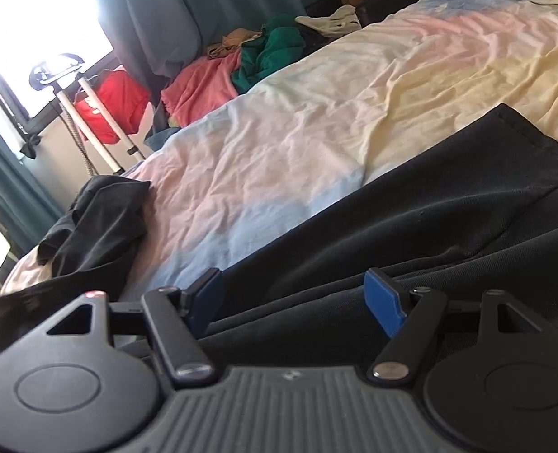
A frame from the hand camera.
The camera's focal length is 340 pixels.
* **viewer distance to pixel 509,280:** 170 millimeters
* **depth of pixel 180,210:** 488 millimeters
* **point-to-point distance pixel 170,93–pixel 509,280:** 1466 millimeters
* **pixel 497,133 camera depth:** 284 millimeters
